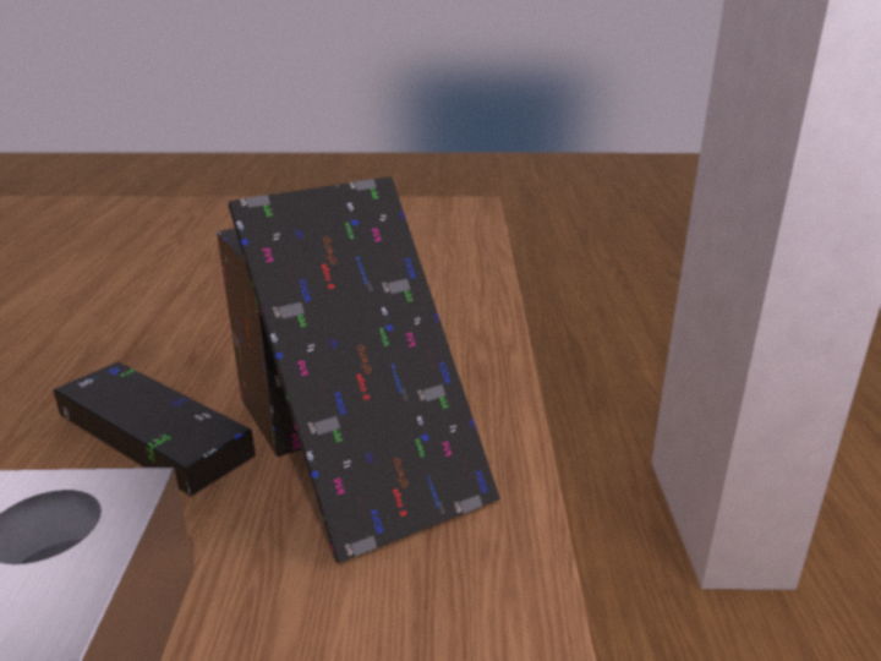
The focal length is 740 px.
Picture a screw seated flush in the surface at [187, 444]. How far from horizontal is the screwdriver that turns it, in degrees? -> 90°.
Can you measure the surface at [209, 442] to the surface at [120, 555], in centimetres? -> 16 cm.
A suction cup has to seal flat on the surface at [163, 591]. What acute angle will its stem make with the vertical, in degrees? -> 90°.
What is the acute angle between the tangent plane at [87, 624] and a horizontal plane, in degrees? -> 0°.
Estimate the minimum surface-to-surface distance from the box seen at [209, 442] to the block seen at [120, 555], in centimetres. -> 6 cm.
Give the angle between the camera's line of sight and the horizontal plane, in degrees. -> 27°.
